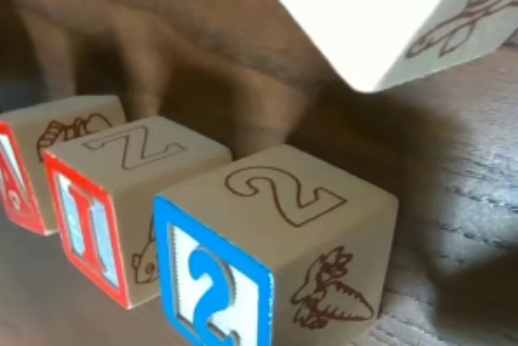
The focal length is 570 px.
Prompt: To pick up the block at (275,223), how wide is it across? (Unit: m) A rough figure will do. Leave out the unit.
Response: 0.04

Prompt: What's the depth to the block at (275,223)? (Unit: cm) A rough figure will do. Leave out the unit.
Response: 9

